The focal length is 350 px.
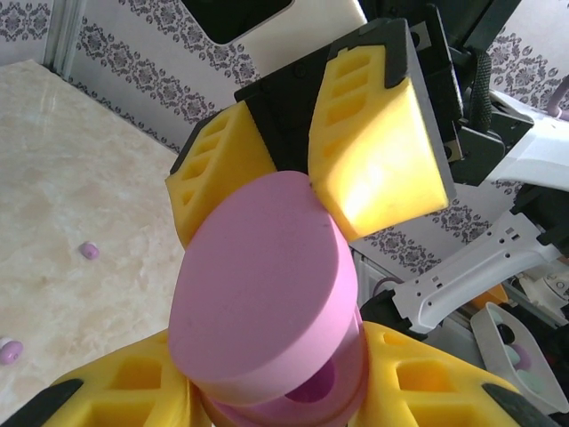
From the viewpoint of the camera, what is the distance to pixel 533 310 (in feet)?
3.946

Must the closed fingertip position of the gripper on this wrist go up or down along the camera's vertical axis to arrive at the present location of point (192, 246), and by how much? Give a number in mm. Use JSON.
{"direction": "up", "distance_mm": 26}

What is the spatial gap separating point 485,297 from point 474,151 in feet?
2.853

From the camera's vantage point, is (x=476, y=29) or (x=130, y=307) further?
(x=130, y=307)

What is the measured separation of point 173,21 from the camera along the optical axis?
665 mm

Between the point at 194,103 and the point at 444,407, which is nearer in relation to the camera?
the point at 444,407

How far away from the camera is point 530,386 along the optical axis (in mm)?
742

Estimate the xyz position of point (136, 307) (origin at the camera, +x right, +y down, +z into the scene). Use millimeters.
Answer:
(-180, 115, 442)

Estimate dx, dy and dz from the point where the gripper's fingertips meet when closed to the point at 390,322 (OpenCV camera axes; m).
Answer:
(0.154, 0.112, 0.387)

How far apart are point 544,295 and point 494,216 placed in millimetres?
721

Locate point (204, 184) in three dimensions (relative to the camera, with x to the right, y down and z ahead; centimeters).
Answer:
(-2.2, -1.0, 10.6)

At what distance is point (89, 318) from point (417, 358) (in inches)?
16.50

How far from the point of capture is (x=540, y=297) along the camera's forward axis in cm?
120.1

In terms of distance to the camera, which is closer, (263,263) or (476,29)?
(263,263)

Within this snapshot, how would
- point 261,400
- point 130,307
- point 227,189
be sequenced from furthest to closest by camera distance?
point 130,307 > point 227,189 > point 261,400

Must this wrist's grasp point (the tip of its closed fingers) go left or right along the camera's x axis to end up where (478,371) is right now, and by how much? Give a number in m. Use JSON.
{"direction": "right", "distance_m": 0.040}

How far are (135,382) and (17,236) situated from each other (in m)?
0.454

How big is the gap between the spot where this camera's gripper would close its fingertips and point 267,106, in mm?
100

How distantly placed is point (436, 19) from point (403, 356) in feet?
0.387

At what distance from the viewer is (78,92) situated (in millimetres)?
687

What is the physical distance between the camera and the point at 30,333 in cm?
35.9

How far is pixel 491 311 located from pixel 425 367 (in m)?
0.962

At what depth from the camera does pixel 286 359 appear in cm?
5.8

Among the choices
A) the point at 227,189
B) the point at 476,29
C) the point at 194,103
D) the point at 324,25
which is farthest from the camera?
the point at 194,103

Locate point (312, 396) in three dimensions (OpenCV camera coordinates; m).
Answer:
(0.007, 0.036, 0.069)

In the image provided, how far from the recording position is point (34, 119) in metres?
0.573

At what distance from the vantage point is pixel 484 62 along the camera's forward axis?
20.3cm
